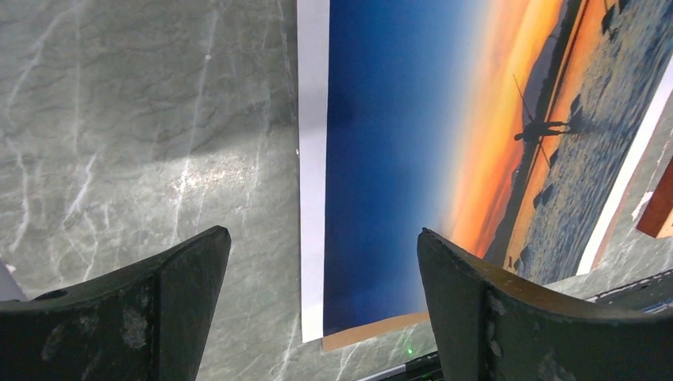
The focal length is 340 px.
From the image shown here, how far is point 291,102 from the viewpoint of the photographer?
188 mm

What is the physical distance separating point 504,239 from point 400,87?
0.577 ft

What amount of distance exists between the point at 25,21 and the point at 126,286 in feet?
0.442

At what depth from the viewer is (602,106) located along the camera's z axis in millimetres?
259

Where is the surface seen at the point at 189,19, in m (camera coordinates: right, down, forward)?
(-0.067, -0.080, 0.157)

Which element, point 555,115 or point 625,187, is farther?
point 625,187

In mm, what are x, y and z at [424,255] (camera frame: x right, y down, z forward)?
(35, 25, 135)

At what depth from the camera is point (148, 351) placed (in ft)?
0.280

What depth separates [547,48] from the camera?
21.9 cm

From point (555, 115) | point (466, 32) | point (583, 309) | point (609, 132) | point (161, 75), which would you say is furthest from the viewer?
point (609, 132)

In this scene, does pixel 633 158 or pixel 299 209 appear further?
pixel 633 158

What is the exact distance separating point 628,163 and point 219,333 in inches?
14.56

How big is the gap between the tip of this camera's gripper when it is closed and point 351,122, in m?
0.079

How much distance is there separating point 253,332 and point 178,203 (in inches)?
4.70

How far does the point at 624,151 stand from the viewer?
0.290 meters

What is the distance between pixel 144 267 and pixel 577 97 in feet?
0.951

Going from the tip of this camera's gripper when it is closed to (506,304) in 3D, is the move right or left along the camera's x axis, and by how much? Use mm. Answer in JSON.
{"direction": "right", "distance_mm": 42}

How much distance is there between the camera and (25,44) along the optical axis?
0.469 ft

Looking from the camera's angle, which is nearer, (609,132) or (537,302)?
(537,302)

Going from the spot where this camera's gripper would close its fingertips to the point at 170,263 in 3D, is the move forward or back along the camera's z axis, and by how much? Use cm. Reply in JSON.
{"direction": "back", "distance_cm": 5.2}

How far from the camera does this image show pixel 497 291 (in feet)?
0.258

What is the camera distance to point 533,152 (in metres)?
0.257

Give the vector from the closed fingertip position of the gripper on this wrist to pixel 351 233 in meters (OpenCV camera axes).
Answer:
(0.017, 0.011, 0.088)

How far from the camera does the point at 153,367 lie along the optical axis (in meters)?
0.088

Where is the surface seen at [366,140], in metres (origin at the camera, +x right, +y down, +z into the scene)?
(0.019, -0.032, 0.209)

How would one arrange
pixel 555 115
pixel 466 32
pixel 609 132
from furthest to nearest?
pixel 609 132
pixel 555 115
pixel 466 32

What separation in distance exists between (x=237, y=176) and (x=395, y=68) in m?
0.109
